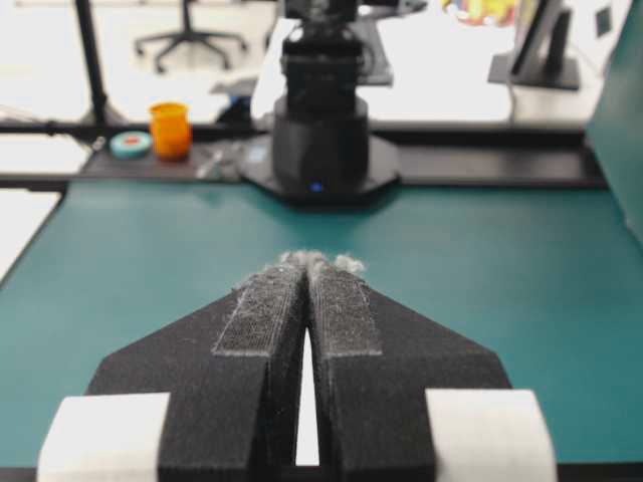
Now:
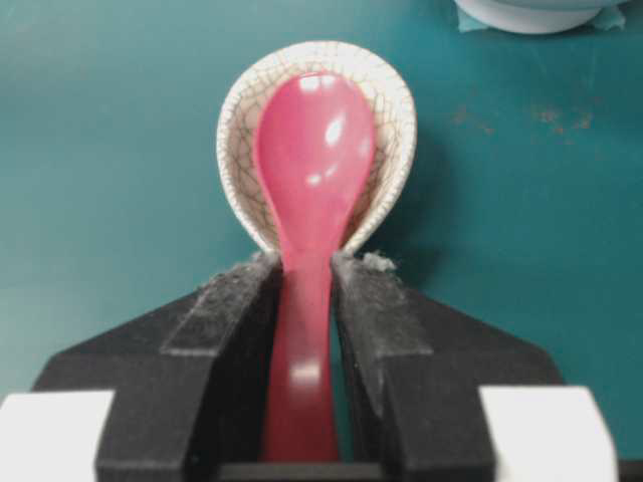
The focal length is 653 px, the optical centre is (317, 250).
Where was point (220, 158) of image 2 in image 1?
out of view
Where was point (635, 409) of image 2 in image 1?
out of view
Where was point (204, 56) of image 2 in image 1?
out of view
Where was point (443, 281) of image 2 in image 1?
out of view
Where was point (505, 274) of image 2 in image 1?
out of view
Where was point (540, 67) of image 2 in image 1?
out of view
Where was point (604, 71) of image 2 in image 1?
out of view
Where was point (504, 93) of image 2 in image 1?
out of view
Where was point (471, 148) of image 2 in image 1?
out of view
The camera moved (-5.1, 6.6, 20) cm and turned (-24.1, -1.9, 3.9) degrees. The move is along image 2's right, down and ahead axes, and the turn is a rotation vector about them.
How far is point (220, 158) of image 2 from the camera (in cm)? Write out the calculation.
Match in image 1: out of view, so can't triangulate
Estimated depth ≈ 20.2 cm
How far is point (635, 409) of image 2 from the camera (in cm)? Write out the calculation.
Match in image 1: out of view, so can't triangulate
Estimated depth ≈ 17.2 cm
